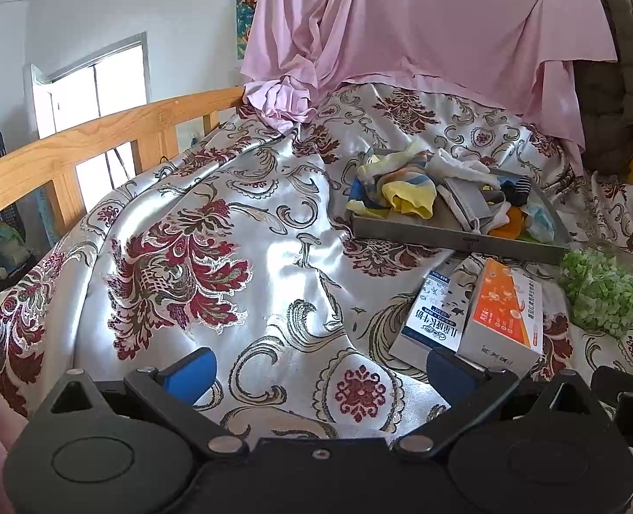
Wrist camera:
[request] Depth of the point at [577, 270] from the viewer?
A) 60.7 centimetres
B) 212.2 centimetres
C) 32.5 centimetres
D) 113.5 centimetres
[reply] C
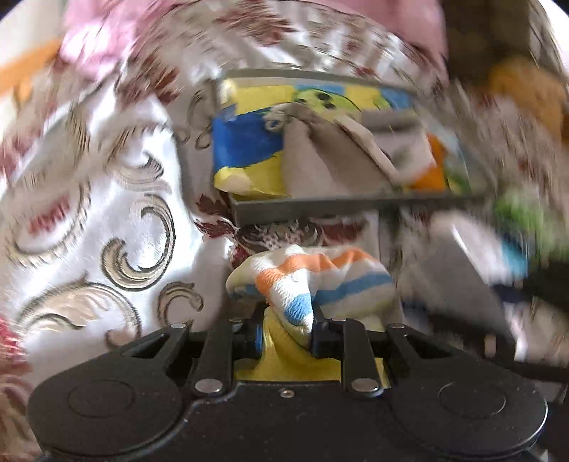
[request] Depth of the point at [200, 315] from the viewer?
A) 15.0 centimetres
B) 72.4 centimetres
C) 33.0 centimetres
D) 158.9 centimetres
[reply] A
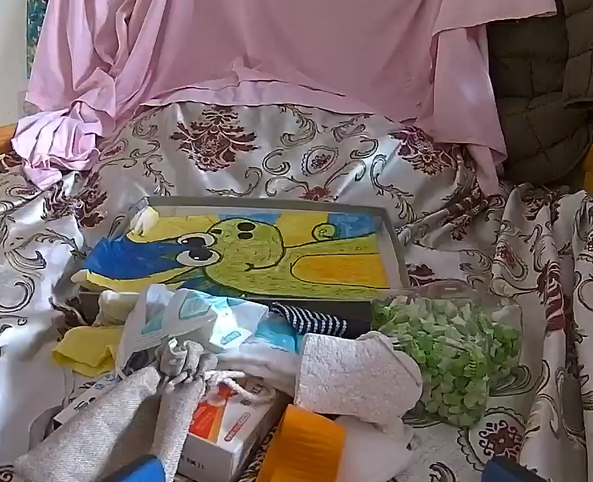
[request] Depth of the point at [512, 137] from the viewer?
A) 304.9 centimetres
B) 85.5 centimetres
C) 45.3 centimetres
D) 161.5 centimetres
[reply] B
